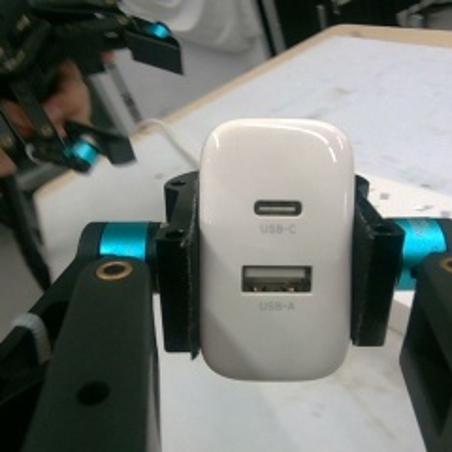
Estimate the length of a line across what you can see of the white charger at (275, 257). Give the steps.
Real span ≈ 6.0 cm
Endpoints: (275, 119), (275, 379)
Apparent span = 379 - 119 = 260 px
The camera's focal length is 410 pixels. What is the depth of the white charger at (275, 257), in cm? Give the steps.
Depth = focal length × real span / apparent span = 410 × 6.0 / 260 = 9.5 cm
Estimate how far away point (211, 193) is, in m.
0.092
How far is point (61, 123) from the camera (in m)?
0.263
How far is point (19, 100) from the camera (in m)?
0.237
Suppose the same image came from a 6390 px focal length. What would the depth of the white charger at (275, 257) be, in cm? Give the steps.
Depth = focal length × real span / apparent span = 6390 × 6.0 / 260 = 147.5 cm
